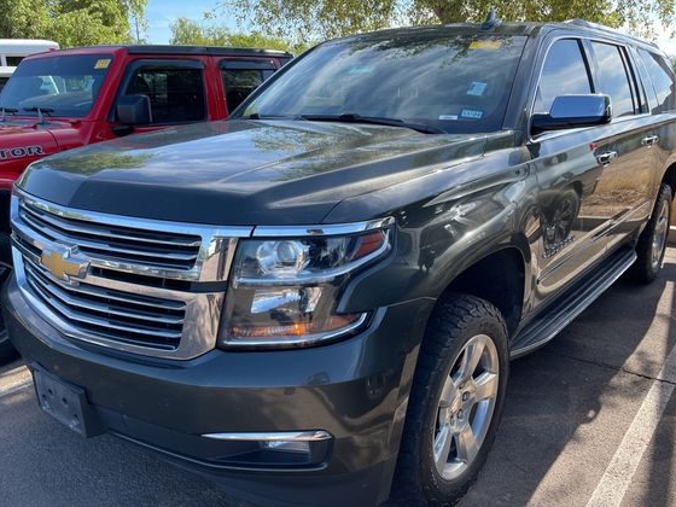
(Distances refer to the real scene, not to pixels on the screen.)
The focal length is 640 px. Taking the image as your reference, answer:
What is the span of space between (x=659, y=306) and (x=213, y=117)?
13.0ft

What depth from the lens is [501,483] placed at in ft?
9.36

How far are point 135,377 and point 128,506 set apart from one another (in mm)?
982

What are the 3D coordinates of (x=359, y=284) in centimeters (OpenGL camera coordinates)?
(6, -9, -196)

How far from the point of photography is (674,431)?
326cm

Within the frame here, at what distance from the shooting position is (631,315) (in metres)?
4.84

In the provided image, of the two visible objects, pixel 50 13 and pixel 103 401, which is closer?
pixel 103 401

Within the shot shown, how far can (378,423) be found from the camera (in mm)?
2026

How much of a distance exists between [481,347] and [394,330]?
72 cm

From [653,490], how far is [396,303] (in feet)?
5.49

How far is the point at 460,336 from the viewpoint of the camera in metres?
2.35

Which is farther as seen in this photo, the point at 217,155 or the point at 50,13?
the point at 50,13

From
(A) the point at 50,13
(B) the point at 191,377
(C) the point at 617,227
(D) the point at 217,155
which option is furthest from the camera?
(A) the point at 50,13

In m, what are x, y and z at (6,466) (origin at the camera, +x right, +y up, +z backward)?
(-1.55, -1.00, -3.04)

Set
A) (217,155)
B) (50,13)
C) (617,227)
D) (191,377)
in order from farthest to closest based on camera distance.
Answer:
(50,13) > (617,227) > (217,155) > (191,377)

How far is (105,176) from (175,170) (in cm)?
24

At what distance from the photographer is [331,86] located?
3625 millimetres

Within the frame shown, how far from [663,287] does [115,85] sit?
4.81 metres

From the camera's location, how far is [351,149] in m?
2.60

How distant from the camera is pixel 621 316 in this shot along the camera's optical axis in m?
4.82

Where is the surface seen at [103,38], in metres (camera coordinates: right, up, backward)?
(-8.96, 8.22, -24.58)

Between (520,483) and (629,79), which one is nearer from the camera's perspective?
(520,483)

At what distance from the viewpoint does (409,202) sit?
7.04 feet
